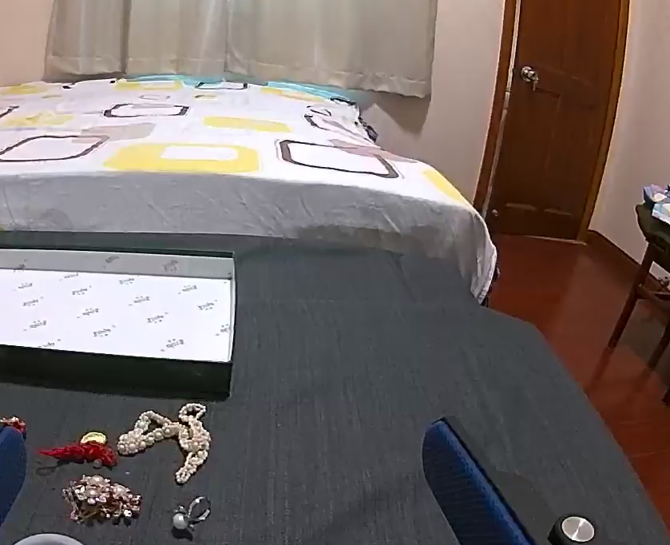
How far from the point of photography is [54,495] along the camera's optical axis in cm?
27.2

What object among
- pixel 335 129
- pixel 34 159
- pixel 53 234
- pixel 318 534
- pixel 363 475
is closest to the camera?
pixel 318 534

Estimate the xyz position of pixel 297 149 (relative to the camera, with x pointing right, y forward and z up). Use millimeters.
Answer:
(-68, 938, 241)

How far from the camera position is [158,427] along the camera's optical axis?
1.165 ft

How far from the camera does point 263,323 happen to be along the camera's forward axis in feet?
1.687

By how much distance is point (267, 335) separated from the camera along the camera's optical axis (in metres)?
0.495

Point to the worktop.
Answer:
(338, 435)

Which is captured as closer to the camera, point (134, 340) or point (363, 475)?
point (363, 475)

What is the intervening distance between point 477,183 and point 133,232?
6.690 feet

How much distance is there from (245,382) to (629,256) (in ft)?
8.495

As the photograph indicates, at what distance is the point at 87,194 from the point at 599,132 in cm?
258.3

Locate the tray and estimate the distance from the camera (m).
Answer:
(74, 307), 0.472 m

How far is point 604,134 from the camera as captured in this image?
236.0 cm

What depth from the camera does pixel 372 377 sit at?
1.509 ft

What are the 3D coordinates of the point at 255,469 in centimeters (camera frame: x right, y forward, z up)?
(-5.4, 33.6, -14.5)

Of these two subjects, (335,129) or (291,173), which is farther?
(335,129)

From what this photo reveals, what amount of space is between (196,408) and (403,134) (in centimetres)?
202.5

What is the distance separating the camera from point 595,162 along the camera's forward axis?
95.62 inches

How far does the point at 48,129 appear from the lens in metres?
0.969
